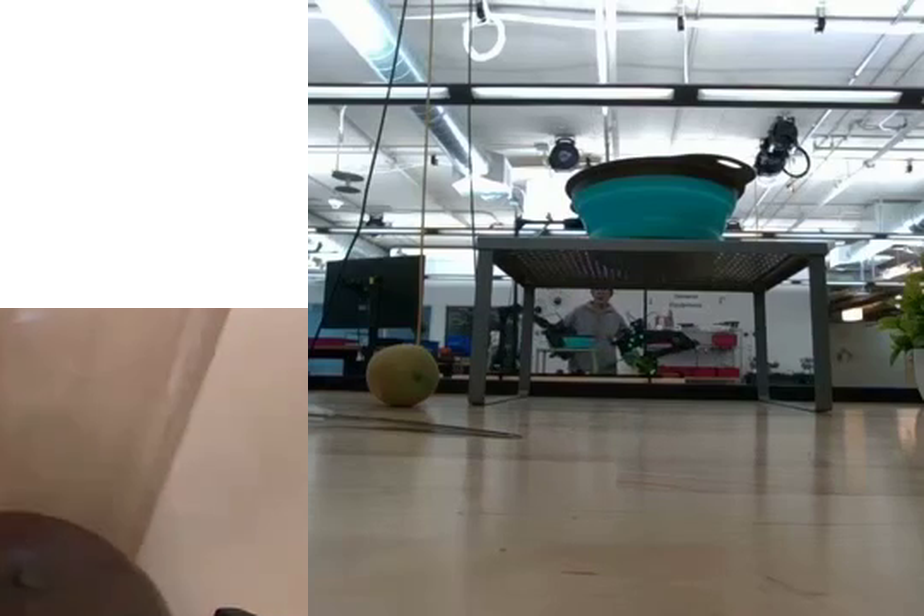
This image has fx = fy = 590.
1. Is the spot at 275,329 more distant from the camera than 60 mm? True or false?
True.
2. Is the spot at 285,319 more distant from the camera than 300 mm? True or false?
False.
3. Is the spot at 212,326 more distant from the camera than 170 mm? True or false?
False.
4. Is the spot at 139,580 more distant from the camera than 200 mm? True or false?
False.
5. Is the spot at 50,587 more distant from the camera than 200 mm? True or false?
False.
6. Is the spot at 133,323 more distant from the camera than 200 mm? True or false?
False.
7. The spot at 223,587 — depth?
128 mm.
